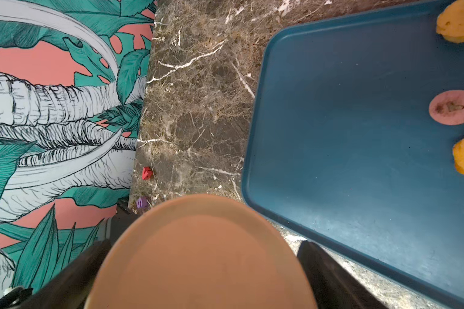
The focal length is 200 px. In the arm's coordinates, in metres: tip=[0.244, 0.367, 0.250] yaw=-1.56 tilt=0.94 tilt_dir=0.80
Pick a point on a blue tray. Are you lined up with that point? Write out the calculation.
Blue tray: at (351, 174)
Going straight down, the gripper lands at: (205, 248)
Offset right in the picture ≈ 0.021 m
Offset up in the picture ≈ 0.027 m
Picture right, in the arm's axes = (cos(yaw), sin(yaw)) = (cos(-1.56), sin(-1.56)) = (0.011, -1.000)
Picture up, in the arm's axes = (-sin(yaw), cos(yaw)) = (1.000, 0.011)
Move = offset right * picture right + offset up * picture up = 0.021 * (0.011, -1.000) + 0.027 * (1.000, 0.011) = (0.027, -0.021) m
Goal = tip + move = (0.244, 0.367) + (0.027, -0.021) = (0.271, 0.346) m
Length of the move = sqrt(0.027^2 + (-0.021)^2) = 0.034 m
Lined up (within 0.02 m)? 0.034 >= 0.02, so no
